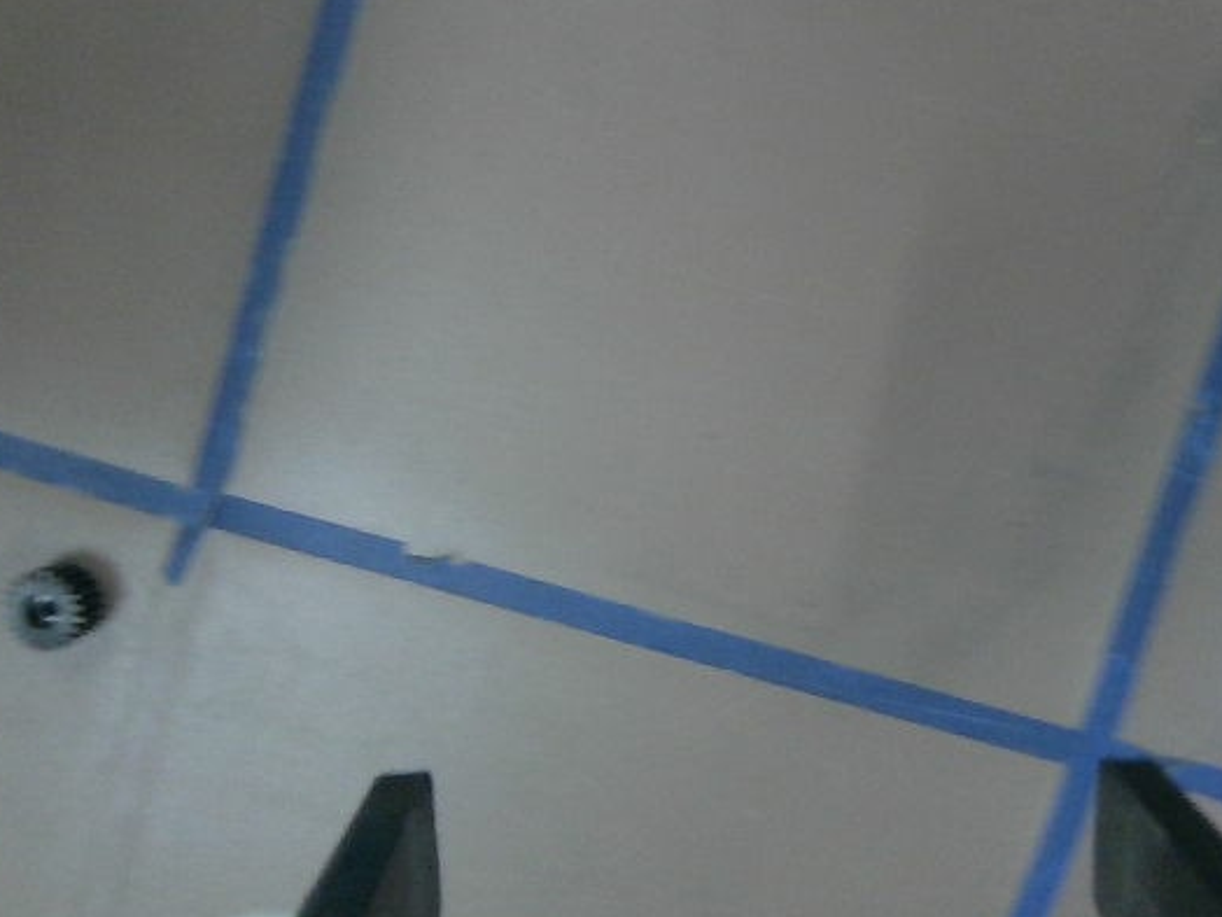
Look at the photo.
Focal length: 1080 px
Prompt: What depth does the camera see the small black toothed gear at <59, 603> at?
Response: 12.1 in

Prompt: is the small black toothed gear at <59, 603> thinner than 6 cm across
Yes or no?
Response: yes

